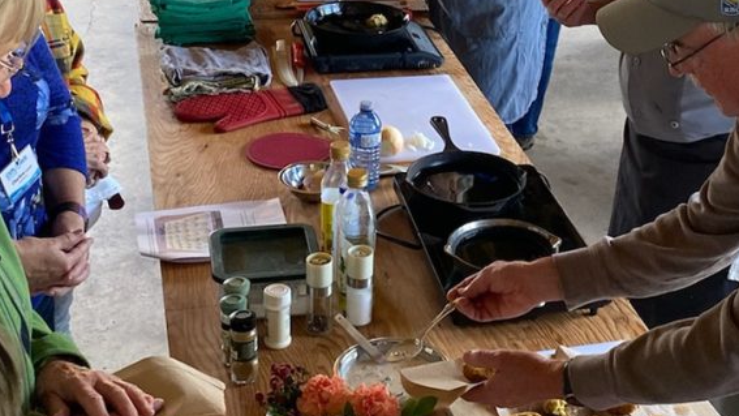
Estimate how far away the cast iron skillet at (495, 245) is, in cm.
231.6
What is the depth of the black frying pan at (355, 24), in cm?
338.5
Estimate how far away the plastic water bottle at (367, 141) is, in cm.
263.5
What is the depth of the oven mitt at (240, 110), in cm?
299.2
